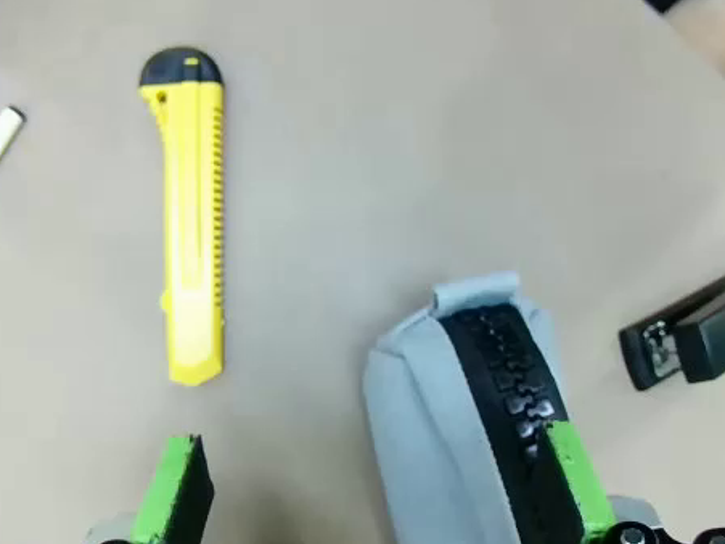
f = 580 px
depth of the spot at pixel <598, 382>
Approx. 26.3 cm.
How much distance lies between the grey zip pouch located at <483, 445> and the yellow utility knife located at <188, 219>, point to point?
Approx. 14.6 cm.
What is the direct line distance between the spot at pixel <598, 382> and the spot at pixel <584, 478>?
Approx. 17.0 cm.
Compared with the yellow utility knife located at <188, 219>, is the grey zip pouch located at <483, 445> closer to the camera?
Yes.
From the camera's point of view, which is nearer: the spot at pixel <470, 491> or the spot at pixel <584, 478>?
The spot at pixel <584, 478>.
From the camera, how far is the spot at pixel <508, 39>?
Approx. 28.2 cm.
